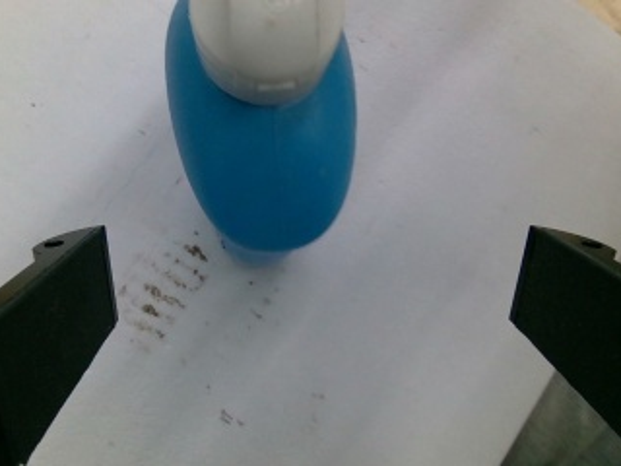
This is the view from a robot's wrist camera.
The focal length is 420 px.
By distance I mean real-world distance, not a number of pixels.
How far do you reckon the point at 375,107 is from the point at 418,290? 12.6 centimeters
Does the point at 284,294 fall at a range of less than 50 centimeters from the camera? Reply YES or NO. YES
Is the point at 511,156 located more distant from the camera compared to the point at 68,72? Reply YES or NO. YES
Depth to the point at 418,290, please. 28.3 centimeters
